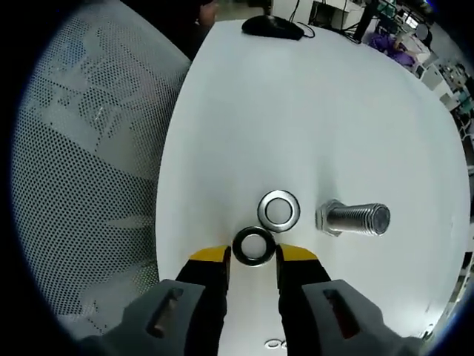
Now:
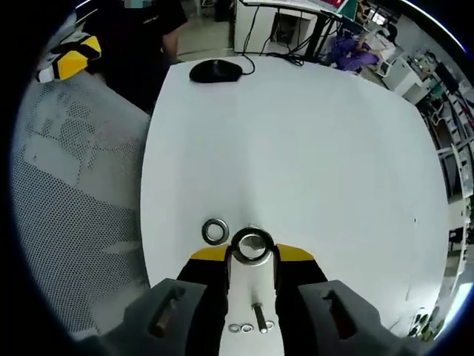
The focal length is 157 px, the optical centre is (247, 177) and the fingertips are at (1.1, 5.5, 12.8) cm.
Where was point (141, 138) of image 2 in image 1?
[175, 83]
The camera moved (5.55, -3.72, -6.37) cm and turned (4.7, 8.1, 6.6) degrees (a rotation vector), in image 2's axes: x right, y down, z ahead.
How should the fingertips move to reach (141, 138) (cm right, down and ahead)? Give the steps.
Same point in image 1: (175, 83)
Lens distortion: too large to triangulate
Depth by eye ≈ 23.5 cm
Right of the camera ≈ -19.7 cm
Down from the camera ≈ -7.3 cm
From the fingertips = (right, down, depth) - fingertips = (-19.7, -7.3, 23.5) - (1.1, 5.5, 12.8) = (-20.8, -12.8, 10.7) cm
If I closed now, would that point be between the fingertips? no
